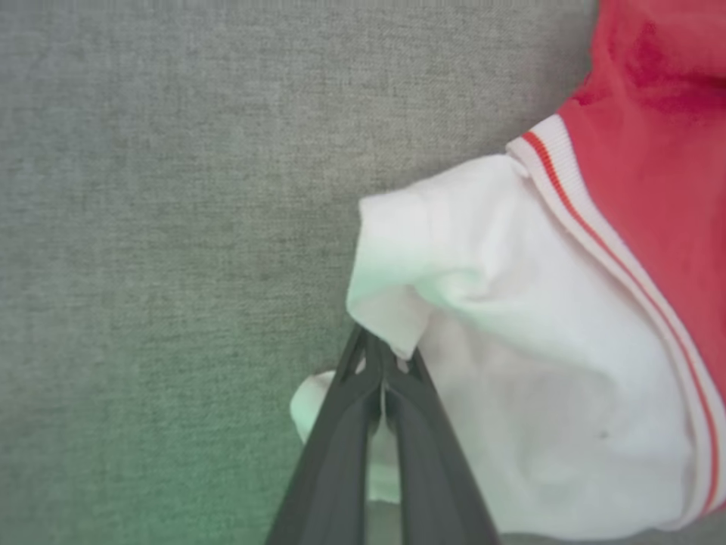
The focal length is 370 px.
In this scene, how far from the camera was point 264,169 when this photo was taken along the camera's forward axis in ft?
0.333

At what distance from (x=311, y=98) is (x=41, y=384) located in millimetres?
99

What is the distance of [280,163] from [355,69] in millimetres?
36

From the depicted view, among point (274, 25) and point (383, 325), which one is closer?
point (383, 325)

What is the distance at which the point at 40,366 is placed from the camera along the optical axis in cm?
9.2

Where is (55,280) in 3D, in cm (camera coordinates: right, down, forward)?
(-7.5, 0.2, 9.3)

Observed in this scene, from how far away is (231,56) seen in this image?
0.104 meters

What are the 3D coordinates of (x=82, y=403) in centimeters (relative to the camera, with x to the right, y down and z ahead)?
(-6.8, 3.2, 9.2)

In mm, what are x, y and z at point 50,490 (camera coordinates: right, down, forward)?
(-75, 52, 91)

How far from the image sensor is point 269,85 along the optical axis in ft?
0.341

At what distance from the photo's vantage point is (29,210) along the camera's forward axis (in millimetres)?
94

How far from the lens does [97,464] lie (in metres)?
0.092

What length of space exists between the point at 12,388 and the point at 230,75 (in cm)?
9.6

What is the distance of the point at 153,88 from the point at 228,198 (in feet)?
0.121

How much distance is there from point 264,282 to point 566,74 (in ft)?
0.382

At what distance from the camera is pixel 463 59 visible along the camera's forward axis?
0.363ft

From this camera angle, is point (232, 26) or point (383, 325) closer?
point (383, 325)

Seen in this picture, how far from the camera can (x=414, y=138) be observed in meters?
0.107

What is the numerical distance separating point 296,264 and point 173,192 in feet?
0.120

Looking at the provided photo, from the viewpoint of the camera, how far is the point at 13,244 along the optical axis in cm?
9.3
